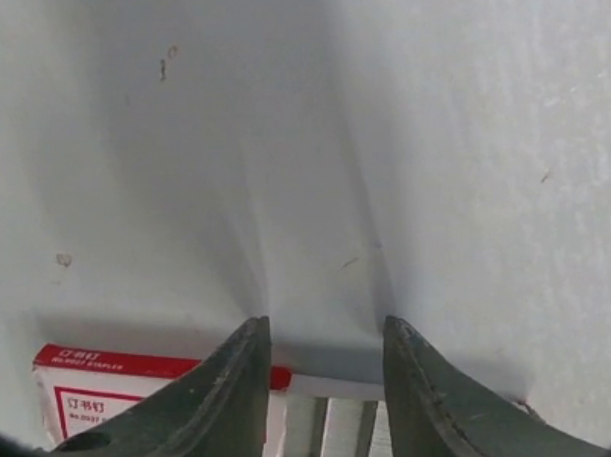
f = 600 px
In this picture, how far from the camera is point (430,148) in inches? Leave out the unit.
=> 5.3
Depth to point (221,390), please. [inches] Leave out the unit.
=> 3.8
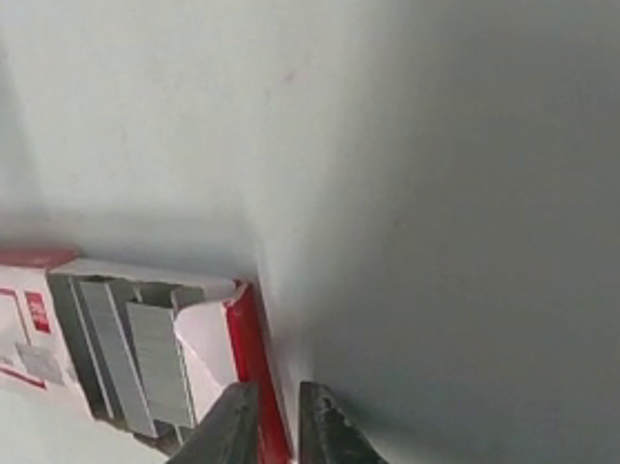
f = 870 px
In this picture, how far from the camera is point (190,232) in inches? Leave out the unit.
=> 6.0
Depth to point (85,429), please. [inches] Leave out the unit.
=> 8.8
